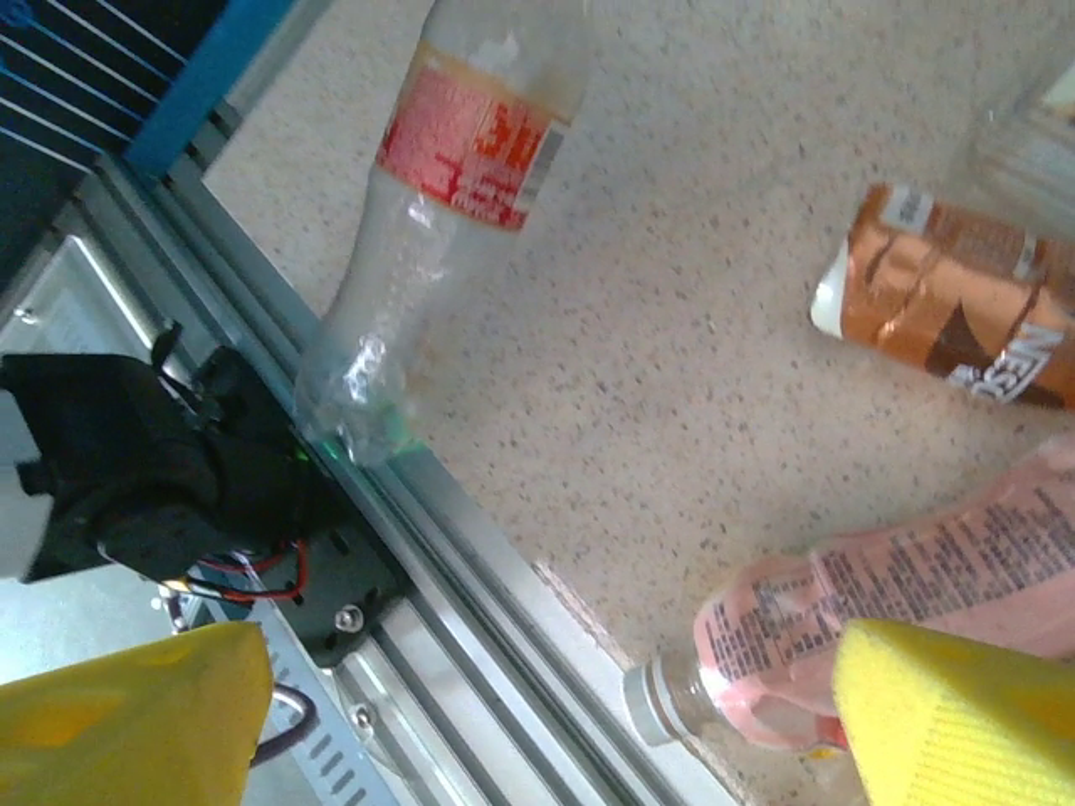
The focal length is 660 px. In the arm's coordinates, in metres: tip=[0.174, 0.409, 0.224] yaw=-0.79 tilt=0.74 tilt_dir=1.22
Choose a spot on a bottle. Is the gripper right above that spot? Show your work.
Bottle: at (491, 96)
Spot straight below the gripper: (725, 576)
Offset right in the image ≈ -0.051 m
Offset up in the image ≈ 0.162 m
Image right, in the arm's axes = (cos(yaw), sin(yaw)) = (cos(-0.79), sin(-0.79)) = (0.704, -0.710)
Image up, in the arm's axes = (-sin(yaw), cos(yaw)) = (0.710, 0.704)
Move = offset right × image right + offset up × image up = -0.051 × (0.704, -0.710) + 0.162 × (0.710, 0.704) = (0.079, 0.150) m
Goal = tip + move = (0.174, 0.409) + (0.079, 0.150) = (0.253, 0.559) m
Distance to move = √(0.079² + 0.150²) = 0.170 m
Lined up (within 0.02 m)? 0.170 ≥ 0.02, so no
